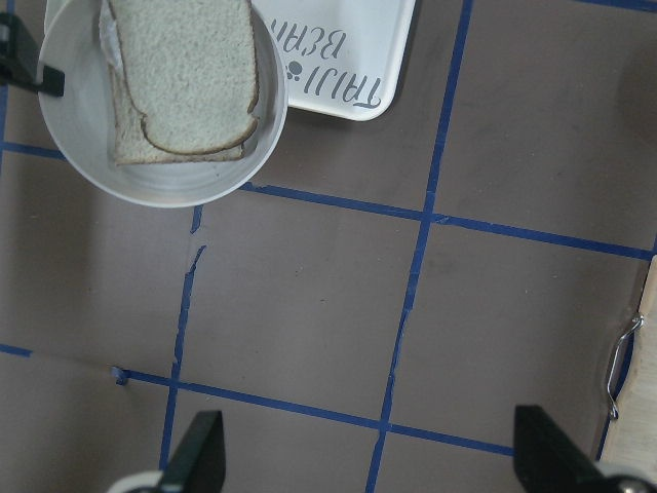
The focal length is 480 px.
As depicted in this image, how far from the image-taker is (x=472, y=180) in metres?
0.499

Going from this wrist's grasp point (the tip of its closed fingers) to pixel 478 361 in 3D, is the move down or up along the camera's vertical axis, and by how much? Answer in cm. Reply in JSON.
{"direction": "down", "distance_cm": 6.7}

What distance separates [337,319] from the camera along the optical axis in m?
0.528

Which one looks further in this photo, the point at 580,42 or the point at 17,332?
the point at 17,332

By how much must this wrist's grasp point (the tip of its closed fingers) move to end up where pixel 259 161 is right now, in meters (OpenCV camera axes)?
(-0.070, -0.127, 0.228)

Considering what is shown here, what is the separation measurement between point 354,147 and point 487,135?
0.137 meters

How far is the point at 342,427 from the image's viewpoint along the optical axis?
0.543 metres

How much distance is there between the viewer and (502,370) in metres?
0.519

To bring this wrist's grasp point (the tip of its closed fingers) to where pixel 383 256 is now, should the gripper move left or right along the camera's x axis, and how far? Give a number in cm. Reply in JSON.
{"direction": "right", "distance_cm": 4.5}

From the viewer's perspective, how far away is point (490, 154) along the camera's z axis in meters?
0.494

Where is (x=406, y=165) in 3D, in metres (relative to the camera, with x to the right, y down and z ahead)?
(0.079, -0.085, 0.503)

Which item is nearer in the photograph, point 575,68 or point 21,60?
point 21,60

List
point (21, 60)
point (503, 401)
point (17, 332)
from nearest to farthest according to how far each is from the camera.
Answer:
point (21, 60) → point (503, 401) → point (17, 332)

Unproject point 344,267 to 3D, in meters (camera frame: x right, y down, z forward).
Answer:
(0.015, 0.023, 0.521)

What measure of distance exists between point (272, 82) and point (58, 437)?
498mm

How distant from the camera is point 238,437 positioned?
0.555 metres

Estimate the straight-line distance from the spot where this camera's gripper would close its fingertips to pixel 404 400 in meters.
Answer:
0.396

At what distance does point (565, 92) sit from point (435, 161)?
14.4 cm

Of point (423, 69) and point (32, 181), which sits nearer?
point (423, 69)

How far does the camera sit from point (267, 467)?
556mm

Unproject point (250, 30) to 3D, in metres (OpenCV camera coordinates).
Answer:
(-0.059, -0.161, 0.356)

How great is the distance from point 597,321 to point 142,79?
0.494 m

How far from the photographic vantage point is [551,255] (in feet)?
1.643

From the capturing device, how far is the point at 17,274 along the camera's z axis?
555 mm

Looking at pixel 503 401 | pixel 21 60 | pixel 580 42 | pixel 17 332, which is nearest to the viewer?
pixel 21 60

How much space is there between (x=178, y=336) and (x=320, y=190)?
233mm

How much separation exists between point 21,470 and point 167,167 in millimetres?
456
